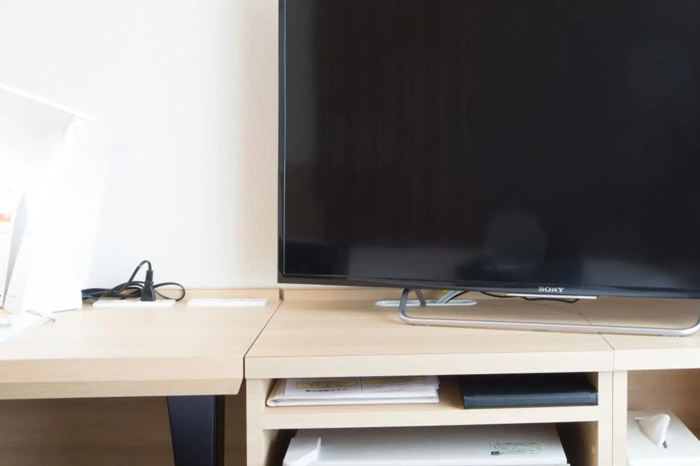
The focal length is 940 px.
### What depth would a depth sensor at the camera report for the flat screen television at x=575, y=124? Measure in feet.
5.4 ft

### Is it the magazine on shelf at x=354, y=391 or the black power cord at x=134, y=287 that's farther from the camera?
The black power cord

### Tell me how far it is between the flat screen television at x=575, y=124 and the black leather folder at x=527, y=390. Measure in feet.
1.5 ft

